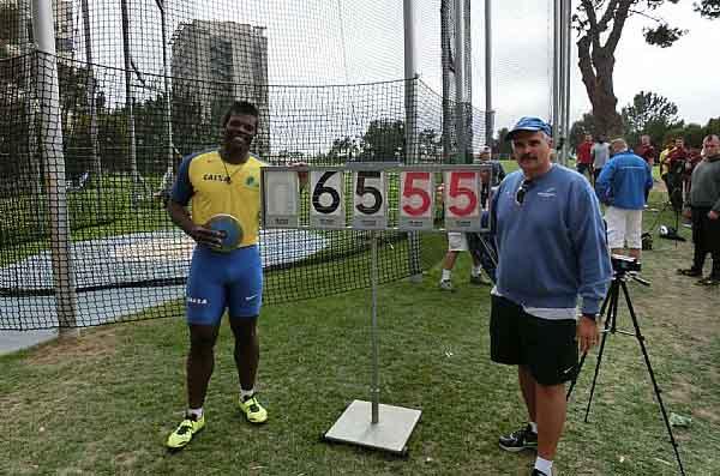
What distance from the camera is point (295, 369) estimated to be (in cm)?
383

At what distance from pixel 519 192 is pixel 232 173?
4.77 feet

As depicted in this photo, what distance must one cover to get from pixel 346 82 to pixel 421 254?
8.67ft

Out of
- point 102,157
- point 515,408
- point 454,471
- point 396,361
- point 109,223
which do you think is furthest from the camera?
point 109,223

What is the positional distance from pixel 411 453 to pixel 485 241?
1.28 metres

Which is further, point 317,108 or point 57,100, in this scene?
point 317,108

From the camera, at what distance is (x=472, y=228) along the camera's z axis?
8.28ft

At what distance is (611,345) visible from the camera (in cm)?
433

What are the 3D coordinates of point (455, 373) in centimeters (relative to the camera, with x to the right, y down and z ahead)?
(68, 97, 377)

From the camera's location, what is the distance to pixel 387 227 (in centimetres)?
265

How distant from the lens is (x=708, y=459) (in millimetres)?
2688

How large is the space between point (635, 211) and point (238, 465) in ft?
19.1

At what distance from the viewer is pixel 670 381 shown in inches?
144

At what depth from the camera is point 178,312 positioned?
5.28m

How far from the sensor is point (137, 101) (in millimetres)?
5621

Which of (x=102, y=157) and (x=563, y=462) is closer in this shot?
(x=563, y=462)

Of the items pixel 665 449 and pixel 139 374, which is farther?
pixel 139 374

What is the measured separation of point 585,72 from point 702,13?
419 cm

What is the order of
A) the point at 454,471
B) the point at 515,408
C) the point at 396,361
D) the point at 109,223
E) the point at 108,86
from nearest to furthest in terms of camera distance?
the point at 454,471 < the point at 515,408 < the point at 396,361 < the point at 108,86 < the point at 109,223

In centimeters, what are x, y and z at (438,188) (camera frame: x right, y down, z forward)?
(42, -26, 282)

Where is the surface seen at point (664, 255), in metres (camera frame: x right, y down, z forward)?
(4.87, 0.29, 8.42)

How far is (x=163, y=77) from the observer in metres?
4.58

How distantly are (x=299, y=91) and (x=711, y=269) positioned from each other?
6.30m
